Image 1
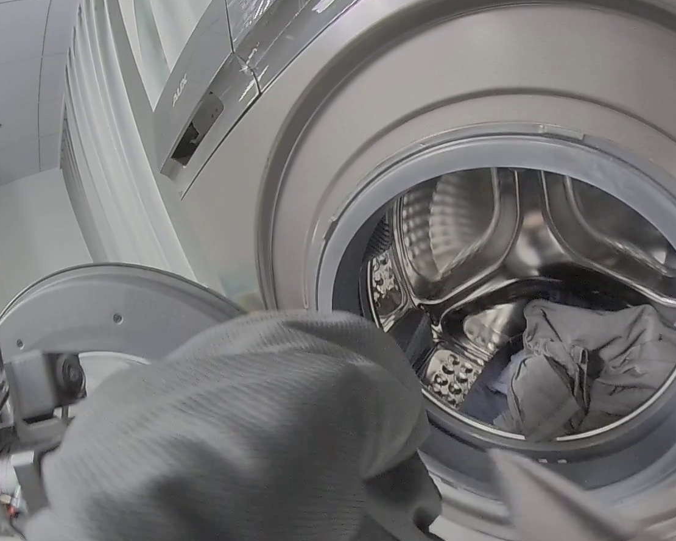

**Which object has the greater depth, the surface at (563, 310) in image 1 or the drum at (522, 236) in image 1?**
drum at (522, 236) in image 1

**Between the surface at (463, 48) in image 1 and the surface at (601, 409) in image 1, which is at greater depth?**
surface at (601, 409) in image 1

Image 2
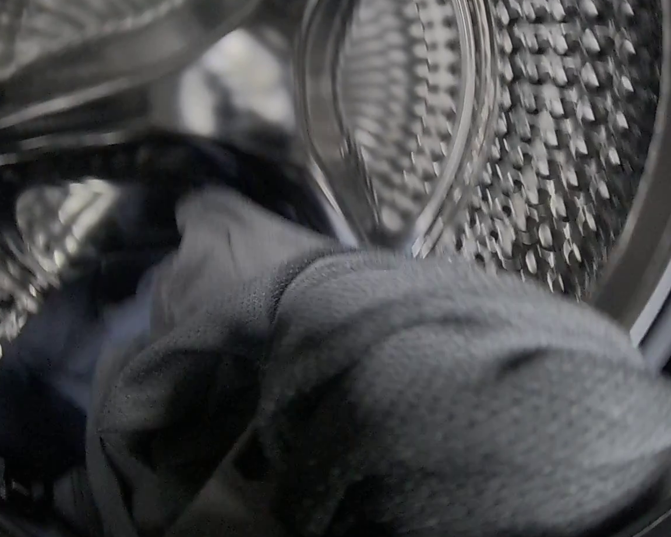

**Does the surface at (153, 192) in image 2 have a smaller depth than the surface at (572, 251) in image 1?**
Yep

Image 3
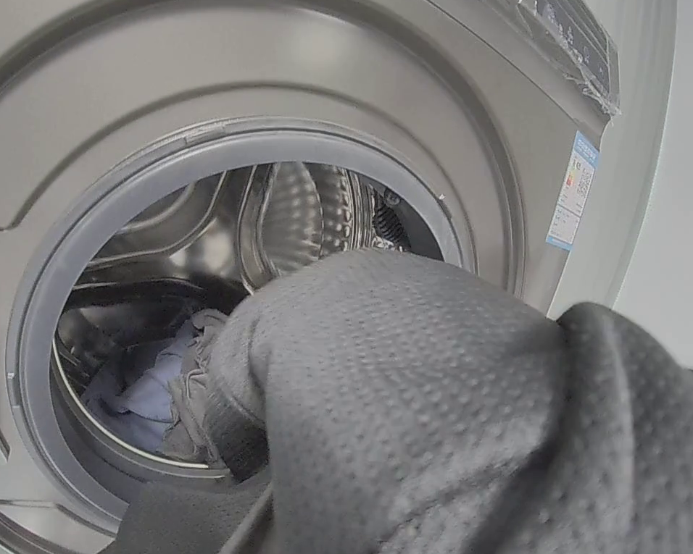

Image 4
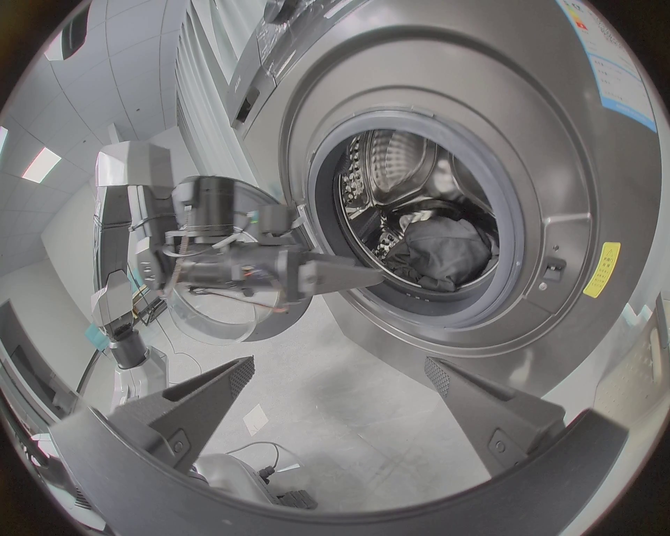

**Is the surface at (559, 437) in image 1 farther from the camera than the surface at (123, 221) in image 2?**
Yep

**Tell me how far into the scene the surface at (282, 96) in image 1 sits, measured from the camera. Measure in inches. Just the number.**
8.3

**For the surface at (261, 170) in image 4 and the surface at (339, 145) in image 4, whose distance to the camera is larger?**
surface at (261, 170) in image 4

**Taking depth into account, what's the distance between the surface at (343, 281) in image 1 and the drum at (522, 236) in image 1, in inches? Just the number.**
11.2

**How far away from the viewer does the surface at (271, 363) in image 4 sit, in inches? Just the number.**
28.1

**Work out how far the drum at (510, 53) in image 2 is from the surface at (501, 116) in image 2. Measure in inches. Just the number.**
2.5

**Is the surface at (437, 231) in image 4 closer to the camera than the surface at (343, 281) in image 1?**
Nope

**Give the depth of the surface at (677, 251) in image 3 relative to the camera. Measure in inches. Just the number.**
71.4

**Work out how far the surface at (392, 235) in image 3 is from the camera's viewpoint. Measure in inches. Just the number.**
12.4

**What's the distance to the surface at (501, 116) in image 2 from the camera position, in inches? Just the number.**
10.0

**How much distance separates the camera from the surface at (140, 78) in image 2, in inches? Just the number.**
5.6

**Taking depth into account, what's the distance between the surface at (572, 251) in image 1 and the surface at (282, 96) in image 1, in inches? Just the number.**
15.4

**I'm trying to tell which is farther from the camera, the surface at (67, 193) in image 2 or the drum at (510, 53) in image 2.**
drum at (510, 53) in image 2

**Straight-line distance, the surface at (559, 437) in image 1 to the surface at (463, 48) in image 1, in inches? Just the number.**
13.5

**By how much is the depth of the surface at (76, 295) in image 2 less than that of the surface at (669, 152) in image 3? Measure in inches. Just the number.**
65.5

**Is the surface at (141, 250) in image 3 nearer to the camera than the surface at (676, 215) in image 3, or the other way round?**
surface at (141, 250) in image 3

